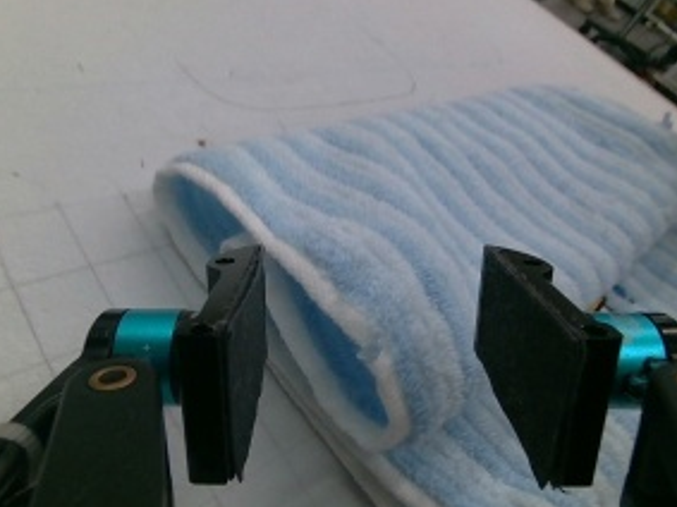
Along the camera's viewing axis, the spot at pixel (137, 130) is 7.4 inches out.
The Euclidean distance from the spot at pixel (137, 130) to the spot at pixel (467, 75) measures 9.5 inches.
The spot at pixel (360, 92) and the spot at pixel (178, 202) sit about 6.2 inches from each other.
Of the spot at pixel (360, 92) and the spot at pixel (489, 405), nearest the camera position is the spot at pixel (489, 405).
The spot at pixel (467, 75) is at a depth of 13.9 inches.
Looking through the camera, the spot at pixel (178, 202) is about 5.8 inches away.
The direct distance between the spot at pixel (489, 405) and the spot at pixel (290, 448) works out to 2.5 inches.
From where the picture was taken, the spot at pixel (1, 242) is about 5.4 inches away.
